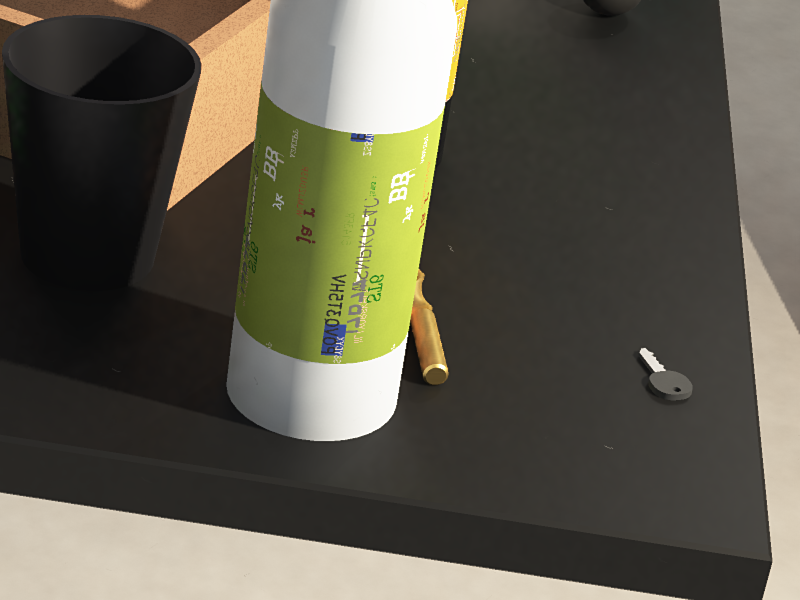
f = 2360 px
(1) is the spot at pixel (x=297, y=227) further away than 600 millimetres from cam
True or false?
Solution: true
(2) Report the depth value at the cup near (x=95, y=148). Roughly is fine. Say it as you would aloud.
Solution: one thousand forty-four millimetres
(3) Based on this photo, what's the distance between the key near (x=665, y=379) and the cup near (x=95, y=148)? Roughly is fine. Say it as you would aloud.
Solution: two hundred eighty-one millimetres
